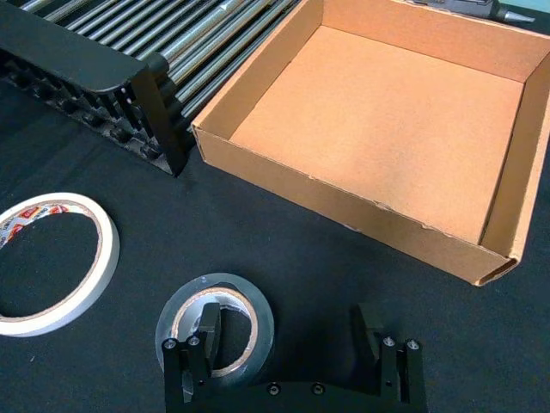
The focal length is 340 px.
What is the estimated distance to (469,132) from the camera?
10.06 inches

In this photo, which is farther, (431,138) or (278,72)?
(278,72)

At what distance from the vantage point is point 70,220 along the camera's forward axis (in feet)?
0.76

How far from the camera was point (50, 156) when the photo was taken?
0.26 m

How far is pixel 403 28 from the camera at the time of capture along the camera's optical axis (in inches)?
11.69

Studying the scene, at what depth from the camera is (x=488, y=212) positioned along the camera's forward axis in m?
0.22

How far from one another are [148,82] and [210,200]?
0.09 m

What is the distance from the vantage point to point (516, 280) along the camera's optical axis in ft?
0.65

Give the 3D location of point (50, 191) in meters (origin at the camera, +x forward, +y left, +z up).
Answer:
(0.245, 0.166, 0.015)

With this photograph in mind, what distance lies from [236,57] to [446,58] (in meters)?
0.19

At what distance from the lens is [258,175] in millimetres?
227

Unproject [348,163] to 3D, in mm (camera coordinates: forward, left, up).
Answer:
(245, -52, 35)

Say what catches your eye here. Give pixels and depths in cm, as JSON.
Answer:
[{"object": "silver tape", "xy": [175, 315], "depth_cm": 18.3}]

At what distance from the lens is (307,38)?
31.8cm

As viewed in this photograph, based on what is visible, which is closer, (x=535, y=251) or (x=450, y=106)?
(x=535, y=251)

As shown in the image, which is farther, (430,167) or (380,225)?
(430,167)

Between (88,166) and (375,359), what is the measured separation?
0.780 feet

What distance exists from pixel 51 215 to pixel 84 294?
0.254ft
